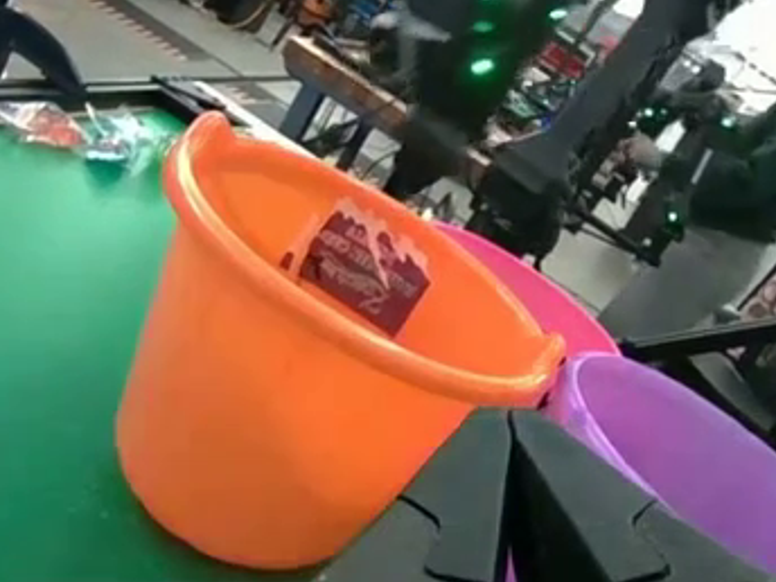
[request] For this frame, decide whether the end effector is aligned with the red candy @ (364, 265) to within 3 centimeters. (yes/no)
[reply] No
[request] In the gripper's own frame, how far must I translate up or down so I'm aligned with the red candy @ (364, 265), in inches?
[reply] Down: 1.8 inches
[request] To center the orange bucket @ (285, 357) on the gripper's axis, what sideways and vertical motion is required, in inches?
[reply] Left: 2.4 inches; down: 1.4 inches
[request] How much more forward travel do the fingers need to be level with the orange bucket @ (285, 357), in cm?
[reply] ~11.5 centimeters
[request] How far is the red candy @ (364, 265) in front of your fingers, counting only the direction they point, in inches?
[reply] ~10.2 inches
